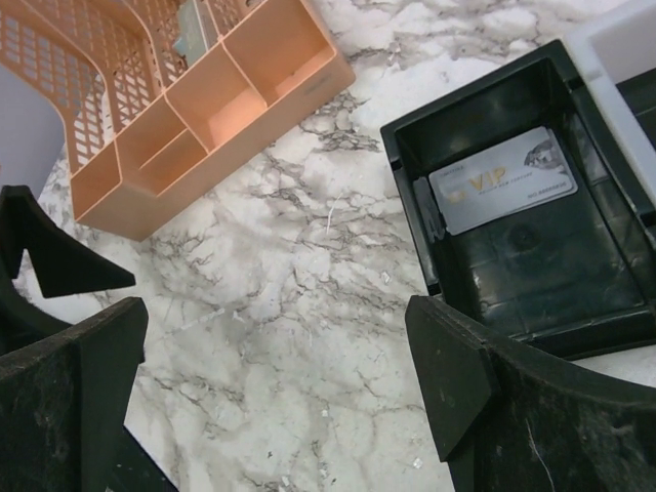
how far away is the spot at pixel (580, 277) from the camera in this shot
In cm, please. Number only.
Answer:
30.5
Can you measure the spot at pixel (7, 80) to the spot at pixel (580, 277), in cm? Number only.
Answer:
77.8
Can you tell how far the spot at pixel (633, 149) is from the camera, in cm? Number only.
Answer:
24.0
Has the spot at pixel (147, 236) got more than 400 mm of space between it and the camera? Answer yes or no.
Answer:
Yes.
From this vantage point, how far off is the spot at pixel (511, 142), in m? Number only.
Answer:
0.344
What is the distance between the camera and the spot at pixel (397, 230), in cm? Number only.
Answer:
37.9
